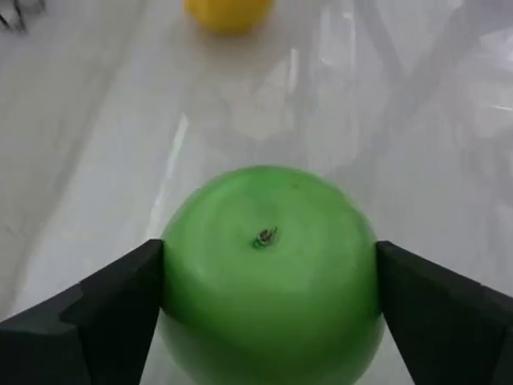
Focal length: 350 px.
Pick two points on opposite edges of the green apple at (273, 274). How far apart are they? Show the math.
Actual span ≈ 5.8 cm
Endpoints: (165, 274), (376, 274)
Span in pixels = 376 − 165 = 211 px
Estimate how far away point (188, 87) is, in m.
0.211
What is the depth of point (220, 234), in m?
0.092
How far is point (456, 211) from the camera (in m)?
0.190
